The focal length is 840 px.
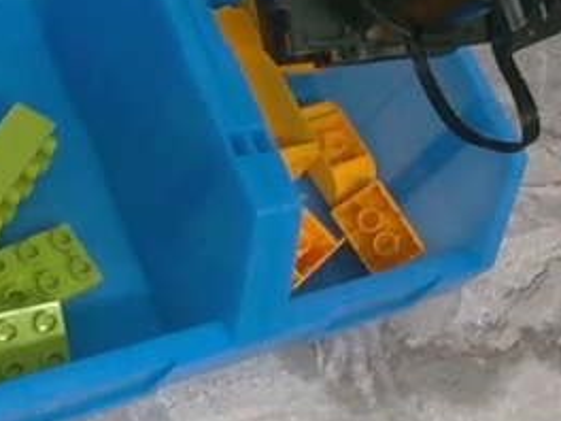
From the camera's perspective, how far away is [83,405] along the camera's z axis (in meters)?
0.339

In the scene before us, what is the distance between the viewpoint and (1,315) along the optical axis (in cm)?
34.7

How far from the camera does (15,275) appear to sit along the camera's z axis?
0.379 m

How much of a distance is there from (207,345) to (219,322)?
12mm

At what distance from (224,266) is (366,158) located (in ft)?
0.515

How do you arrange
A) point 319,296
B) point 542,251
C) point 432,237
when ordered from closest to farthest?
point 319,296 → point 432,237 → point 542,251

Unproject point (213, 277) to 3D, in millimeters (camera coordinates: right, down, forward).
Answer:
(-28, 29, 361)

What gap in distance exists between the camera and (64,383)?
320 mm

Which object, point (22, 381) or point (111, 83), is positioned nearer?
point (22, 381)

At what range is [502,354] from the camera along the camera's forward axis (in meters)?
0.492

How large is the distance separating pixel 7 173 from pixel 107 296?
7.0 cm

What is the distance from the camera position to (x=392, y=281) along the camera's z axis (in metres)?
0.410

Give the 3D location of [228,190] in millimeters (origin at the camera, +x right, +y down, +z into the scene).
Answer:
(-20, -7, 339)

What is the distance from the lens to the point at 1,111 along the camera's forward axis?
16.87 inches

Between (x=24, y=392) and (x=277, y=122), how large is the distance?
0.211m

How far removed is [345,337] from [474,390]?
0.088m

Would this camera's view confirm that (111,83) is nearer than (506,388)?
Yes

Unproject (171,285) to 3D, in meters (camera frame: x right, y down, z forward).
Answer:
(-0.049, 0.035, 0.394)

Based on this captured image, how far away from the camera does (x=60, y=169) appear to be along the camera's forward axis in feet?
1.395

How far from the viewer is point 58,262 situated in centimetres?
39.1

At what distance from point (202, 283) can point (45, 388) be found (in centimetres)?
8.1

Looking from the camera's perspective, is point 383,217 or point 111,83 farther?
point 383,217

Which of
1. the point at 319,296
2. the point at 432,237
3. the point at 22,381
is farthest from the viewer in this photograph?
the point at 432,237
